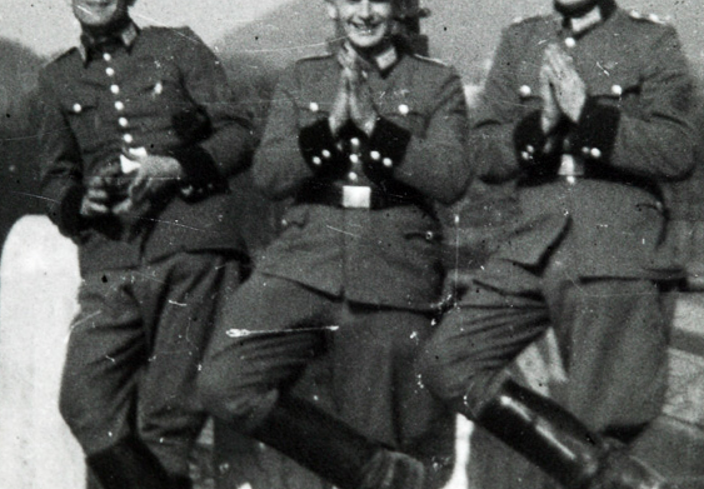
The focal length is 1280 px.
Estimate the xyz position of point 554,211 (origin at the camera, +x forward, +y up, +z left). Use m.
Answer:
(3.61, 0.09, -0.57)

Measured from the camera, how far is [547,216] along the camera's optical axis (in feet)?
11.9

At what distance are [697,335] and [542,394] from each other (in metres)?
1.20

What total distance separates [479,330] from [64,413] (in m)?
1.26

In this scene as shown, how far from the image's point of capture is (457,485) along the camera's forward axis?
12.4ft

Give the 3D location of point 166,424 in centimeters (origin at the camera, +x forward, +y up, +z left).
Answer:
(382, -53, 55)

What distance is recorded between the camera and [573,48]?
366 cm

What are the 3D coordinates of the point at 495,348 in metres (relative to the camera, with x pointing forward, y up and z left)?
(3.59, -0.29, -0.40)

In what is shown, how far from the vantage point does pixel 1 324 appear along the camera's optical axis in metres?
3.97

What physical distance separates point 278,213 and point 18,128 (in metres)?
0.93

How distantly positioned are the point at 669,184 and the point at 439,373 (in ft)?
2.88

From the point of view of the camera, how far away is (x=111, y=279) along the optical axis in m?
3.86

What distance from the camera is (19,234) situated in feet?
13.0

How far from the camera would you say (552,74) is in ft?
11.5

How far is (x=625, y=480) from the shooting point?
3422 millimetres

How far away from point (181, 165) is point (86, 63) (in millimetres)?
483

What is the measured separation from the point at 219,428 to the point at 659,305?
4.44 feet

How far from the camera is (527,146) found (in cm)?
358
